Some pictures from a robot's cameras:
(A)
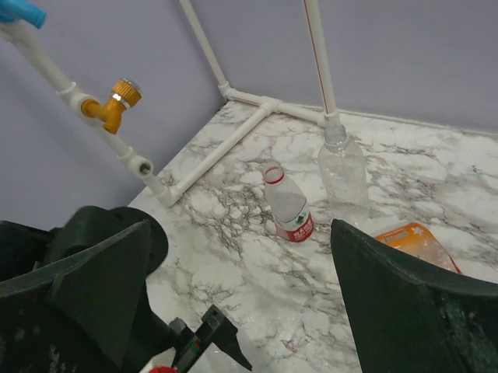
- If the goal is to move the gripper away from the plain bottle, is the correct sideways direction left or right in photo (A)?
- left
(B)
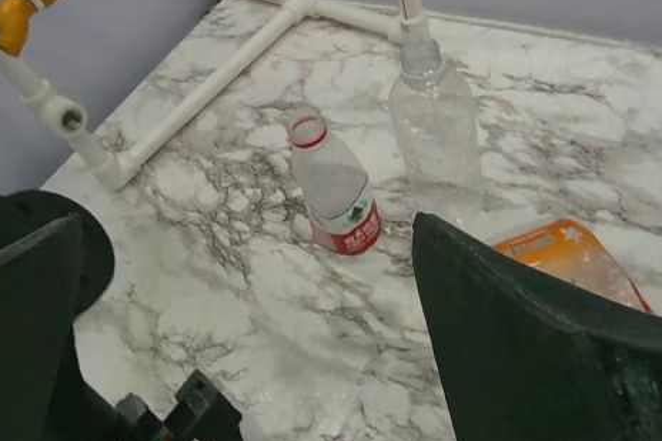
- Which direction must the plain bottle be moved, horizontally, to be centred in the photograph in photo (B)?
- left
